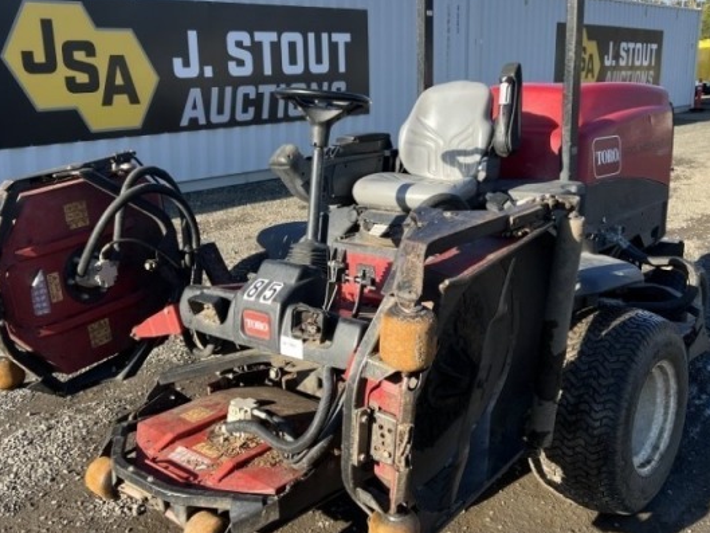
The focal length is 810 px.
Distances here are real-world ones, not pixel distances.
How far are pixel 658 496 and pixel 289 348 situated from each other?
5.19 feet

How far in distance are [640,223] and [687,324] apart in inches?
33.5

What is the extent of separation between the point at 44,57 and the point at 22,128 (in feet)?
2.43

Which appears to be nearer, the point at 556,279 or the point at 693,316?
the point at 556,279

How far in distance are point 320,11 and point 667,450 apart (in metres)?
8.59

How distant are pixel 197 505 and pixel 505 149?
198 cm

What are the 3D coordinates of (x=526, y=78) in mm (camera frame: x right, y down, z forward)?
(2931, -3204, 13841)

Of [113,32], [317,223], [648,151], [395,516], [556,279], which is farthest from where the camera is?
[113,32]

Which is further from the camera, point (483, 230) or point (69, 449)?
point (69, 449)

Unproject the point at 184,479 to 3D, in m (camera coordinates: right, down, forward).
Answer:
(-0.49, 0.61, 2.34)

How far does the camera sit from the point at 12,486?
3158 mm

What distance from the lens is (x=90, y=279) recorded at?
9.53 feet

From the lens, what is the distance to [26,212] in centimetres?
276

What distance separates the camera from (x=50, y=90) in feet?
27.1

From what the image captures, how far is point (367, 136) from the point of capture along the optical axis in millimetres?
3836

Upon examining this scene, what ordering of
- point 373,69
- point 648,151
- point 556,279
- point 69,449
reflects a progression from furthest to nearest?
point 373,69
point 648,151
point 69,449
point 556,279

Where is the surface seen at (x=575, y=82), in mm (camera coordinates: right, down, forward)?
(869, -726, 3199)

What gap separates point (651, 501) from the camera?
2986mm

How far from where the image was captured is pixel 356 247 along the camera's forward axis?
9.43 feet

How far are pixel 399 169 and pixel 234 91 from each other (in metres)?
6.36

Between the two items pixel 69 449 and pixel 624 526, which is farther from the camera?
pixel 69 449

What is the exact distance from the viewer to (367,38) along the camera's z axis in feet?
36.4

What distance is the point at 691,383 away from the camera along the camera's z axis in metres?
3.98
